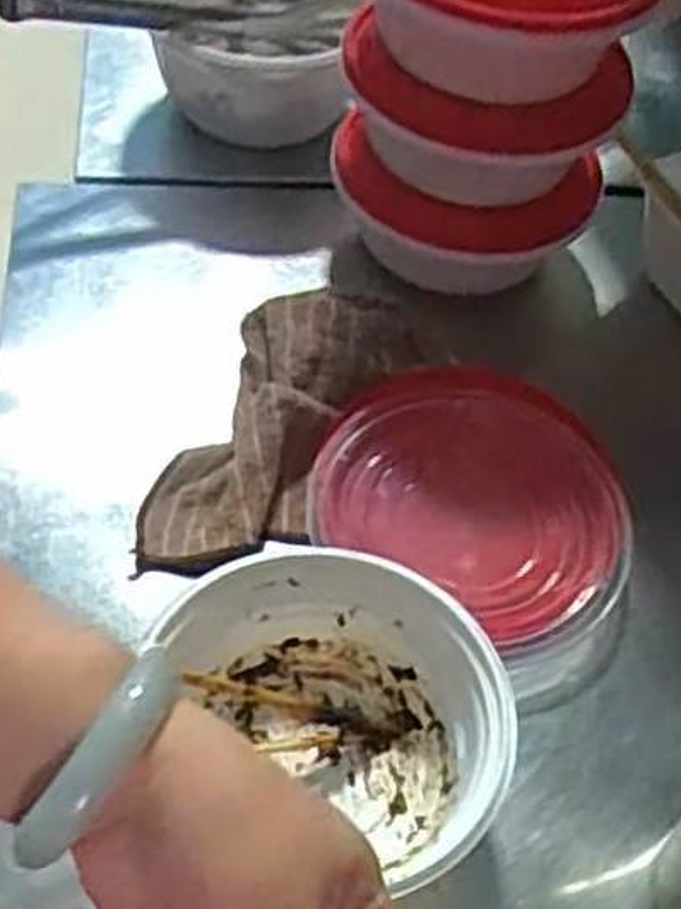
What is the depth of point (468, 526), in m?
0.59
